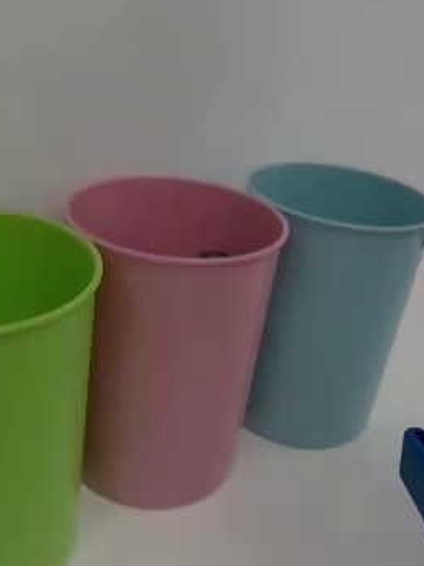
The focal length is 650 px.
Input: checking depth order, point column 38, row 231 or point column 154, row 243 nearer the camera?
Output: point column 38, row 231
Input: depth from camera for point column 139, row 296
(Unit: centimeters) Roughly is fine. Leave out the unit.
Output: 42
Input: Next, the distance between point column 193, row 185 and point column 35, row 545. (Unit: centimeters) Roughly is fine. Leave out the unit.
Output: 30
Input: Can you tell me which is farther away, point column 35, row 545 or point column 320, row 312?
Output: point column 320, row 312
Input: Can you tell how far point column 108, row 296 is from the camera in centimeters? Roughly is fine. Leave out the unit.
Output: 43
Input: 30cm: is point column 193, row 185 farther than that from the camera? Answer yes or no.
Output: Yes
Input: Not the pixel distance, the real one: how far is point column 108, row 296 from point column 154, row 243 in centimeters? Roughly is fine. Leave out the unit.
Output: 14
